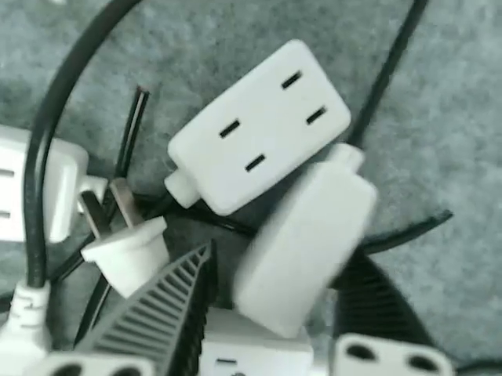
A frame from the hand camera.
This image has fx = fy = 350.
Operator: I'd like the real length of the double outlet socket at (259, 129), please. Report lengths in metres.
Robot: approximately 0.057 m
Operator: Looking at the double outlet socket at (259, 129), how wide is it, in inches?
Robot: approximately 1.2 in
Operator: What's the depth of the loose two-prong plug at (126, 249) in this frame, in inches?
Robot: approximately 4.0 in
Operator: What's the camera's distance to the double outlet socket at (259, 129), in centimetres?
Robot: approximately 10.0 cm
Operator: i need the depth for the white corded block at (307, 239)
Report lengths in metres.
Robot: approximately 0.101 m
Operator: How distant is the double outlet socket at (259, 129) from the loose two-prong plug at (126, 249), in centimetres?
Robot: approximately 5.1 cm
